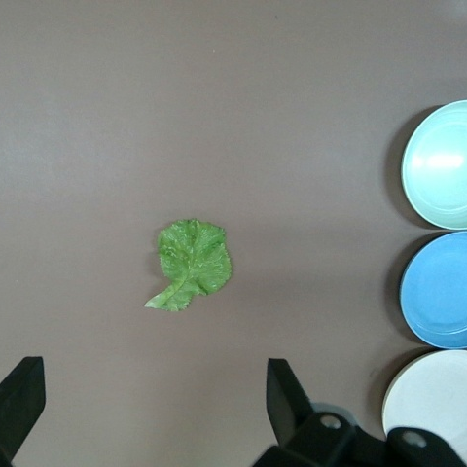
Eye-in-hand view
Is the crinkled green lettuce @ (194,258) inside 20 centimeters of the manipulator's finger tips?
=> no
